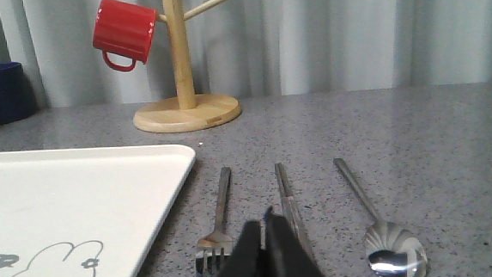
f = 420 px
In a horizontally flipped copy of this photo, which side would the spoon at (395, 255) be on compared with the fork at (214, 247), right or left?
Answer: left
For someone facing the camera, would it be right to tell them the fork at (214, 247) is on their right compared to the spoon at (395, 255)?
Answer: yes
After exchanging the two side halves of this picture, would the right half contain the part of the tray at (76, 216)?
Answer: yes
